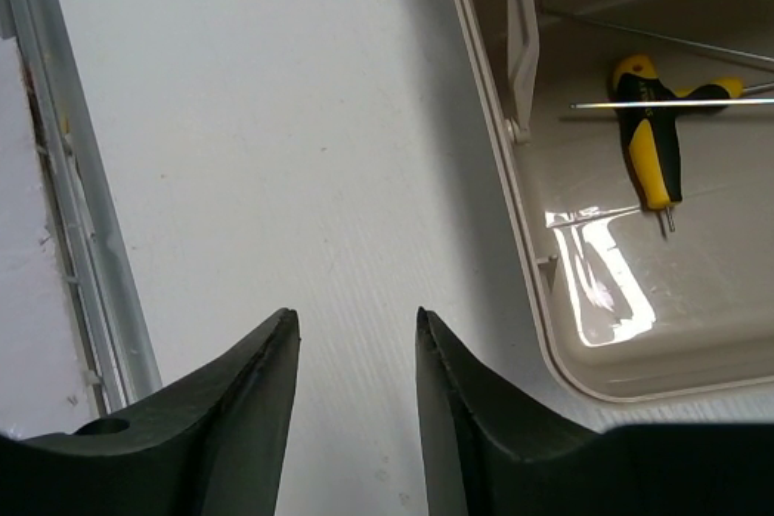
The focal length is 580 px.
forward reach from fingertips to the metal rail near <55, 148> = 213 millimetres
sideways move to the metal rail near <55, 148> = 209 millimetres to the left
